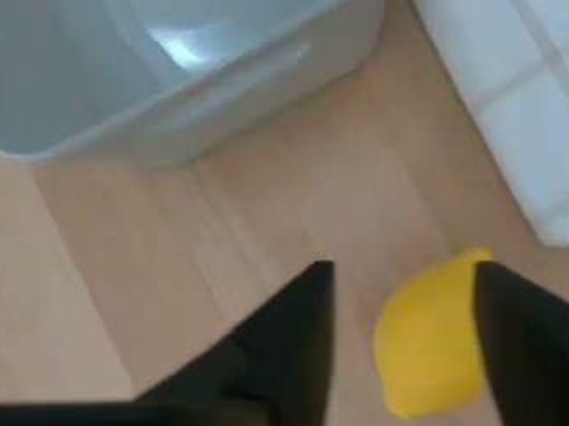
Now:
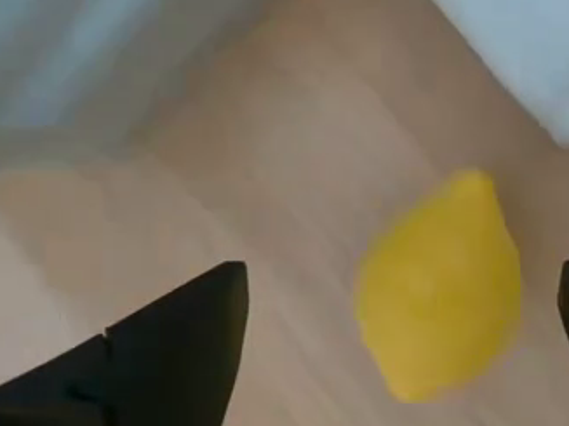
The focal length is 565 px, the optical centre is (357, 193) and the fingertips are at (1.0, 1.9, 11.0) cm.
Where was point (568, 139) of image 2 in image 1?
[550, 240]
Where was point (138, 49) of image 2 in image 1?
[247, 103]
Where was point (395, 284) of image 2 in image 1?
[409, 326]
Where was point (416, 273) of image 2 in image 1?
[426, 320]
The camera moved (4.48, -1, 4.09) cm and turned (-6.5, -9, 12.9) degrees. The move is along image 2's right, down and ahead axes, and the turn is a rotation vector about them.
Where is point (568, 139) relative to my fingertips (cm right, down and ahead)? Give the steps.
Same point in image 1: (550, 240)
Lens distortion: small
With the camera's turn undone = (550, 240) rotated by (6.5, 9, -12.9) degrees = (654, 119)
Shift in x = 654 − 568 = 86 px
Pixels from centre = 654 − 357 = 297 px
Depth = (focal length × move right − pixels from centre × move ahead) ÷ shift = (565 × 4.48 − 297 × 4.09) ÷ 86 = (2531.2 − 1214.73) ÷ 86 = 1316.47 ÷ 86 = 15.3 cm
Right of the camera = (x − centre x) × depth ÷ focal length = (568 − 357) × 15.3 ÷ 565 = 5.7 cm
Down from the camera = (y − centre y) × depth ÷ focal length = (139 − 193) × 15.3 ÷ 565 = -1.5 cm
From the fingertips = (right, down, depth) − fingertips = (5.7, -1.5, 15.3) − (1.0, 1.9, 11.0) = (4.7, -3.4, 4.3) cm
Between the fingers? no
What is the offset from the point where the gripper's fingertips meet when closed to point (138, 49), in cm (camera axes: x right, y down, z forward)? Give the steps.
Same point in image 1: (247, 103)
Lens distortion: small
With the camera's turn undone = (247, 103) rotated by (6.5, 9, -12.9) degrees = (311, 56)
Shift in x = 311 − 138 = 173 px
Pixels from centre = 311 − 357 = -46 px
Depth = (focal length × move right − pixels from centre × move ahead) ÷ shift = (565 × 4.48 − (-46) × 4.09) ÷ 173 = (2531.2 − (-188.14)) ÷ 173 = 2719.34 ÷ 173 = 15.7 cm
Right of the camera = (x − centre x) × depth ÷ focal length = (138 − 357) × 15.7 ÷ 565 = -6.1 cm
Down from the camera = (y − centre y) × depth ÷ focal length = (49 − 193) × 15.7 ÷ 565 = -4.0 cm
From the fingertips = (right, down, depth) − fingertips = (-6.1, -4.0, 15.7) − (1.0, 1.9, 11.0) = (-7.1, -5.9, 4.7) cm
Between the fingers? no
